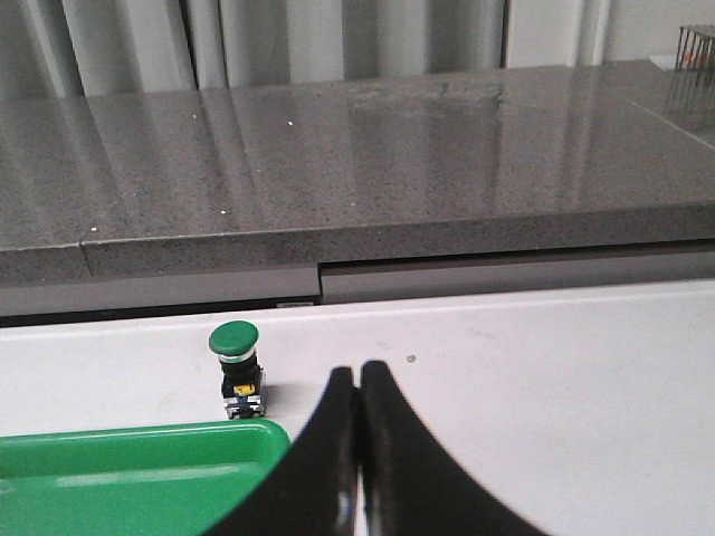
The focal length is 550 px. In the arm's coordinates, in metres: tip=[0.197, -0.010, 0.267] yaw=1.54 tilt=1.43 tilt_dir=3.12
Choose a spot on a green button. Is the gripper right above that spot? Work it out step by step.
Green button: pixel (236, 367)
Spot straight below the gripper: below the picture
Gap right in the picture ≈ -0.111 m
Gap up in the picture ≈ 0.249 m
Picture right, in the arm's axes = (cos(yaw), sin(yaw)) = (cos(1.54), sin(1.54)) = (0.031, 1.000)
Picture up, in the arm's axes = (-sin(yaw), cos(yaw)) = (-1.000, 0.031)
Move = gap right × picture right + gap up × picture up = -0.111 × (0.031, 1.000) + 0.249 × (-1.000, 0.031) = (-0.252, -0.103) m
Target = tip + move = (0.197, -0.010) + (-0.252, -0.103) = (-0.055, -0.113) m
Distance to move = √((-0.252)² + (-0.103)²) = 0.272 m
Lined up (within 0.02 m)? 0.272 ≥ 0.02, so no
